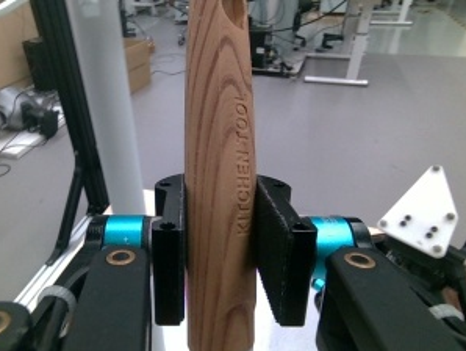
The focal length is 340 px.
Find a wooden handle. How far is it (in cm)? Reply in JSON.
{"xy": [219, 174], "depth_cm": 9.3}
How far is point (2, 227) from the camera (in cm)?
153.4
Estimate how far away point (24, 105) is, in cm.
216.9
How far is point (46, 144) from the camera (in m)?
2.14
